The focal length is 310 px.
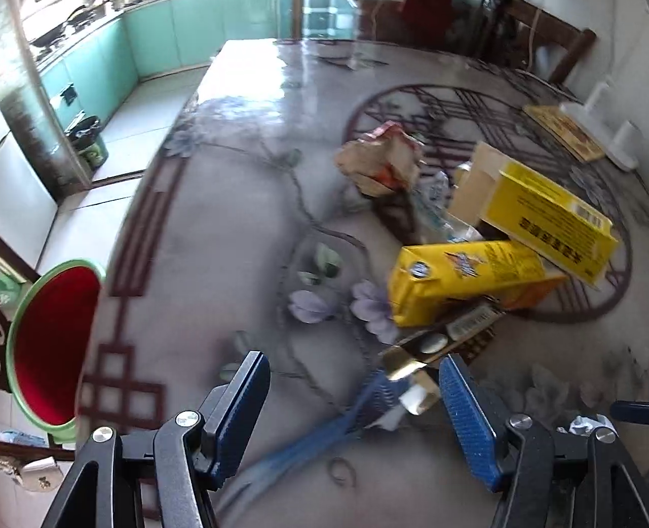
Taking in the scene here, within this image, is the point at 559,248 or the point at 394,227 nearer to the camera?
the point at 559,248

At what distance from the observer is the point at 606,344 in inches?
8.31

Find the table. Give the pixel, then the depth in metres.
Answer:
[228, 238], 0.267 metres

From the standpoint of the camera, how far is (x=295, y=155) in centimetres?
32.6

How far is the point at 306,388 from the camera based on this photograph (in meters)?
0.20

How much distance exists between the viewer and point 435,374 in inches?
7.70

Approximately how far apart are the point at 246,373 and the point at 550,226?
21.5 cm

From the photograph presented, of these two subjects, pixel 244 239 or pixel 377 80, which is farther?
pixel 377 80

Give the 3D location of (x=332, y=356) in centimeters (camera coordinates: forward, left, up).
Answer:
(21.4, -0.5, -6.5)

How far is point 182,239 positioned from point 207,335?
0.10 metres

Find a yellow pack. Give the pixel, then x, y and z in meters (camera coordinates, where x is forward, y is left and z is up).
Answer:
(466,278), at (0.182, -0.089, -0.009)

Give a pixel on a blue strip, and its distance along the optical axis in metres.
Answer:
[314,435], 0.185 metres

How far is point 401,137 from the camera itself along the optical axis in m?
0.24

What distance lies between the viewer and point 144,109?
1818mm

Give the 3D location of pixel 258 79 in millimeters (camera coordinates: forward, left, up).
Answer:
(432, 112, 296)

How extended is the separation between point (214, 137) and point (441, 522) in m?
0.44

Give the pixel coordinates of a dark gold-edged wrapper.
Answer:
(436, 344)

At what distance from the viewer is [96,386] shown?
0.628 ft

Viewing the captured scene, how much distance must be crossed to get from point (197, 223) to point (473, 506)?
0.33 metres

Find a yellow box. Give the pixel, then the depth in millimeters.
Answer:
[547, 217], 180 millimeters

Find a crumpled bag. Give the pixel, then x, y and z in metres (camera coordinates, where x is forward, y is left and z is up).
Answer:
(380, 162), at (0.257, -0.047, 0.088)

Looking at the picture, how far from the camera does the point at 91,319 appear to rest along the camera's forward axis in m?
0.42

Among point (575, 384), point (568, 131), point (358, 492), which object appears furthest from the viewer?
point (568, 131)
